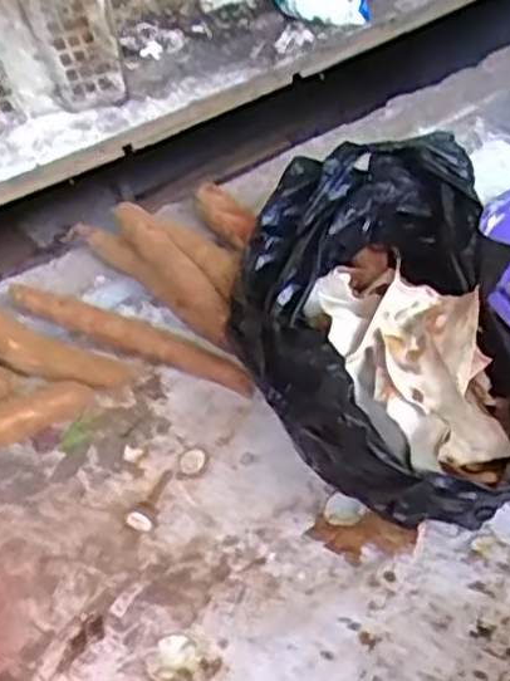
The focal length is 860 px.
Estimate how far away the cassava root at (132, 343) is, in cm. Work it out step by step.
Edge pixels: (10, 292), (249, 379)
True size ≈ 21.5 cm
Apparent size = sqrt((249 - 10)^2 + (379 - 292)^2) = 254 px
Distance = focal length * true size / apparent size = 860 * 21.5 / 254 = 72.8 cm
